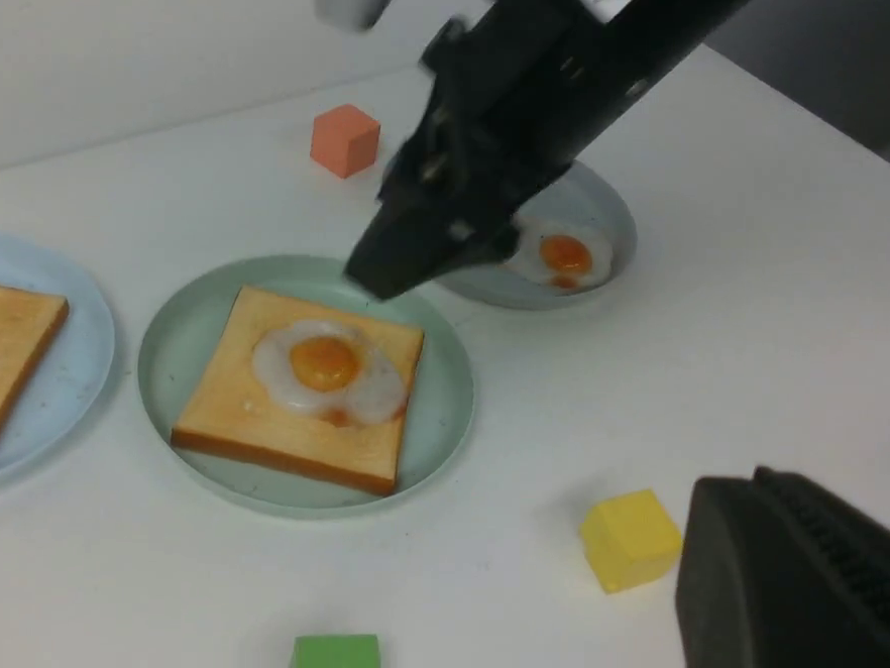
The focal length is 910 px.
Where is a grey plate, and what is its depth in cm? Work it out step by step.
Position in the image: (186, 328)
Endpoints: (150, 324), (454, 453)
Size in pixels = √((454 - 150)² + (453 - 324)²) = 330 px
Actual size ≈ 18.5 cm
Depth = focal length · actual size / size in pixels = 910 · 18.5 / 330 = 51.0 cm
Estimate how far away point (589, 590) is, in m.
0.460
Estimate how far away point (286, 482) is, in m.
0.469
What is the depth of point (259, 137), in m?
0.687
